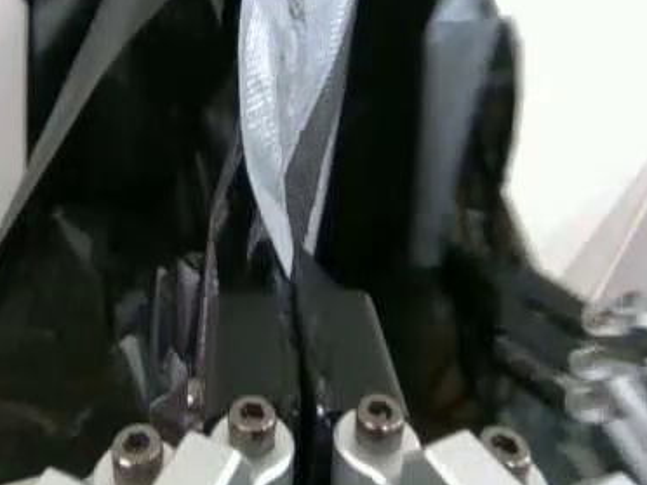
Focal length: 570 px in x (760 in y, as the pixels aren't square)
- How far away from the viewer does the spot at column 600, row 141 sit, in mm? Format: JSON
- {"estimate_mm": 587}
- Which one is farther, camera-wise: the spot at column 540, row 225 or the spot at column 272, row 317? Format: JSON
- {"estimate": "spot at column 540, row 225"}
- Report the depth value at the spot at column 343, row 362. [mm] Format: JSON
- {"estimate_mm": 108}
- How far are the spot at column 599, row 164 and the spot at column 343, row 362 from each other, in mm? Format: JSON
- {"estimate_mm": 564}
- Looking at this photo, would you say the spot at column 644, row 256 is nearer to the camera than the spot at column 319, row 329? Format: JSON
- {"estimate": false}
